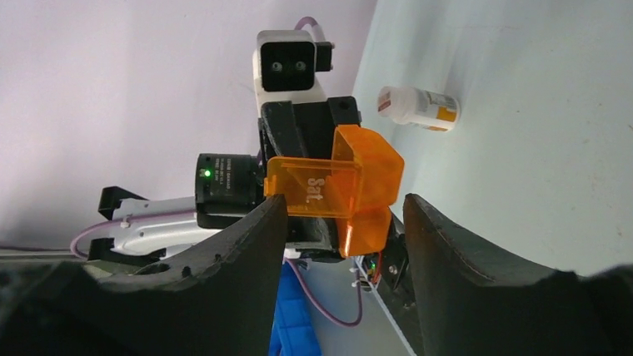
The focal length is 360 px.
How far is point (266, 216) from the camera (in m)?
0.11
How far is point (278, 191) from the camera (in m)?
0.15
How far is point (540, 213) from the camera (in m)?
0.36
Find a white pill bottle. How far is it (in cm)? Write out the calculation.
Position in the image: (421, 108)
Endpoints: (378, 100), (459, 115)
Apparent span = sqrt((459 - 378)^2 + (115 - 100)^2) = 82 px
Physical span ≈ 11.1 cm
Depth = focal length * physical span / apparent span = 360 * 11.1 / 82 = 48.7 cm
